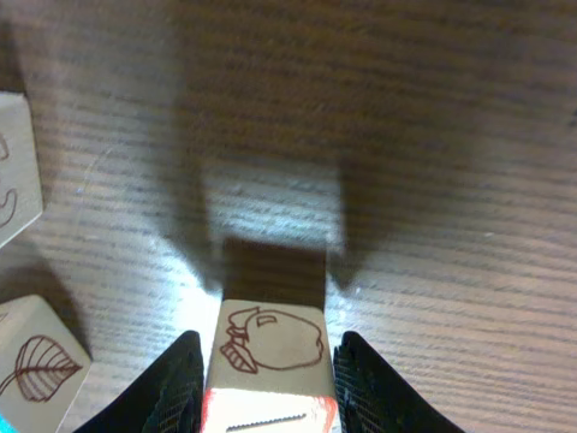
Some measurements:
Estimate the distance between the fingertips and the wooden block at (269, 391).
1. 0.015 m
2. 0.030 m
1.
